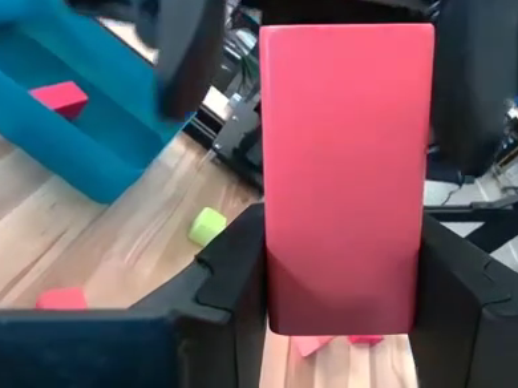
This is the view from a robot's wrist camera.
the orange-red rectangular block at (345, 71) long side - 6.0cm
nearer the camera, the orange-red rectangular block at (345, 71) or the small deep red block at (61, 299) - the orange-red rectangular block
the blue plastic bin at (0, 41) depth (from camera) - 50.4cm
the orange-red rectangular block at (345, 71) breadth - 3.0cm
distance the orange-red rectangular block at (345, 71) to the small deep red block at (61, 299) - 33.3cm
